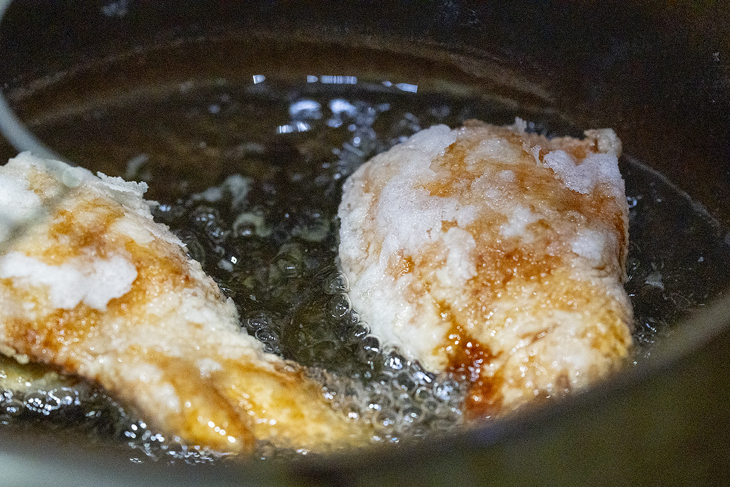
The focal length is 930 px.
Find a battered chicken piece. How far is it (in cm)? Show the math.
Position in the image: (494, 257)
Endpoints: (352, 176), (630, 338)
Size in pixels = sqrt((630 - 352)**2 + (338 - 176)**2) = 322 px
True size ~ 9.5 cm
Depth = focal length * true size / size in pixels = 930 * 9.5 / 322 = 27.4 cm
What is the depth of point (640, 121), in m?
0.341
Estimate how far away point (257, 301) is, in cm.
30.3
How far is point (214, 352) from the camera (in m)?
0.267
